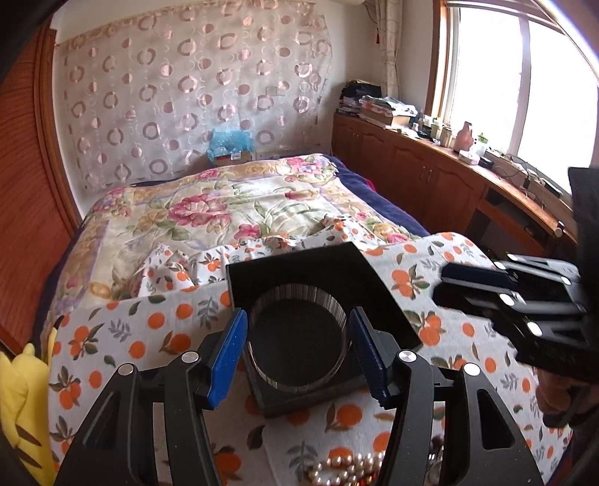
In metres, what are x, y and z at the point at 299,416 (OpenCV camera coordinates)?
(0.000, 0.133, 0.154)

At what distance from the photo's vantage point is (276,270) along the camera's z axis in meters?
0.21

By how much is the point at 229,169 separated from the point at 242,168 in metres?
0.07

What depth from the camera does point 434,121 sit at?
4.353ft

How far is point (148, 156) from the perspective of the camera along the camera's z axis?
4.754 feet

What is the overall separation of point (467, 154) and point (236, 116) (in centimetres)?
171.3

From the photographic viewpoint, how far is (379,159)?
5.198 feet

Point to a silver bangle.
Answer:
[296, 295]

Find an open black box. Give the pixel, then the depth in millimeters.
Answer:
(378, 295), 196 millimeters

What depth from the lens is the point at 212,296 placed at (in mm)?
238

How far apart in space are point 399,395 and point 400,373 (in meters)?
0.01

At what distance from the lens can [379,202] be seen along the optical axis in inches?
39.72

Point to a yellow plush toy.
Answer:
(19,404)

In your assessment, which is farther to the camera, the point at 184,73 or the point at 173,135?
the point at 173,135

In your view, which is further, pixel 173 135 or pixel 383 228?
pixel 173 135

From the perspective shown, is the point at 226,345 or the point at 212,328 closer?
the point at 226,345

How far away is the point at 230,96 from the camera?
1.47 metres

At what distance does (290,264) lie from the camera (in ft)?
0.71

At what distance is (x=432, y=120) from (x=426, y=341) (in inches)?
71.97

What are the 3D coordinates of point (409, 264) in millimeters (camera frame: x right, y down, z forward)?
(152, 15, 294)

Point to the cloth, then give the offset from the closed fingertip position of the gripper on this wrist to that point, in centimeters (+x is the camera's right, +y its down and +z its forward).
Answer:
(131, 337), offset (-17.9, 5.4, 5.6)
